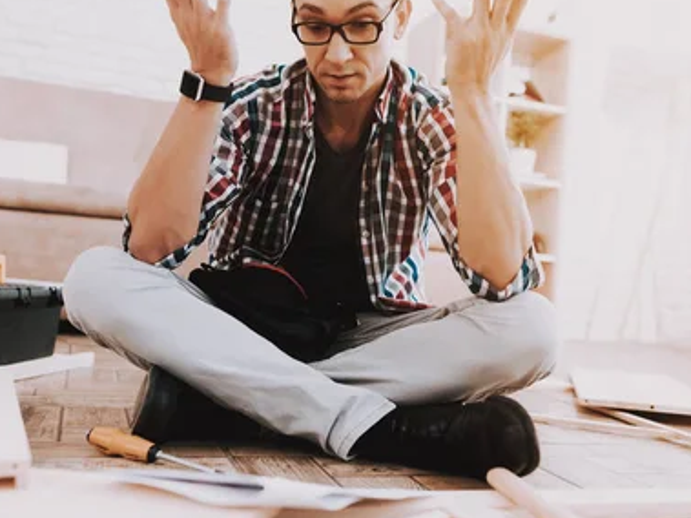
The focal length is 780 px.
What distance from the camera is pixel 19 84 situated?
9.81 feet

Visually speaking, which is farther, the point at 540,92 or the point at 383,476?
the point at 540,92

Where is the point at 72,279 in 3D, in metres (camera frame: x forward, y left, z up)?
(1.18, 0.41, -0.03)

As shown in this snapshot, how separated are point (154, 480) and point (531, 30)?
2973mm

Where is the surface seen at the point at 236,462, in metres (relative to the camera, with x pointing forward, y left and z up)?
(1.07, 0.15, -0.27)

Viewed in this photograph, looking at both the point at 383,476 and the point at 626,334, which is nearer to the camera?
the point at 383,476

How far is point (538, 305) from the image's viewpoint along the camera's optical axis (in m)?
1.18

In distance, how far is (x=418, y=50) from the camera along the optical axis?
3.49 metres

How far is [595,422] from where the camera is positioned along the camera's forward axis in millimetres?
1496

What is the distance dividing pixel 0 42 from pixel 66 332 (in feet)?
4.74

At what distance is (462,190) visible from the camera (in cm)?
114

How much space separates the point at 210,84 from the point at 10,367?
780mm

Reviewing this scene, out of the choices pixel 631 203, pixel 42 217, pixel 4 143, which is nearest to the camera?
pixel 42 217

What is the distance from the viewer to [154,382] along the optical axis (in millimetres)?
1096

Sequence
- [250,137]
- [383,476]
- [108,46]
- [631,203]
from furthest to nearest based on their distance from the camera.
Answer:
[631,203], [108,46], [250,137], [383,476]

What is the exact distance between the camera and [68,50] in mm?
3273

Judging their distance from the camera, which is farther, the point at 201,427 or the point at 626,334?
the point at 626,334

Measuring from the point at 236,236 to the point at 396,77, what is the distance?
394 mm

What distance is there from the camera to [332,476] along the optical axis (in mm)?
1020

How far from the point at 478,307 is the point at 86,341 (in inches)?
58.1

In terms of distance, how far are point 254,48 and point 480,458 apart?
2.83m

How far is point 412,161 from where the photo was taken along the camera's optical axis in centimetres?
131

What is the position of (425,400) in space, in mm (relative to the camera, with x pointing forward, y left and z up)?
(1162, -119, -209)
